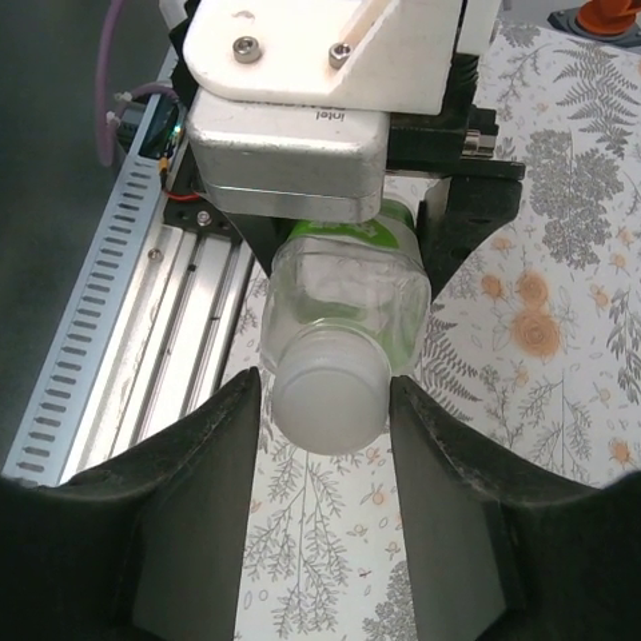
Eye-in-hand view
Euclidean distance, fingertips → the bottle in inches? Leave out the unit.
1.5
From fingertips to the white cap, what's the distance in inches? Leave out the unit.
0.4
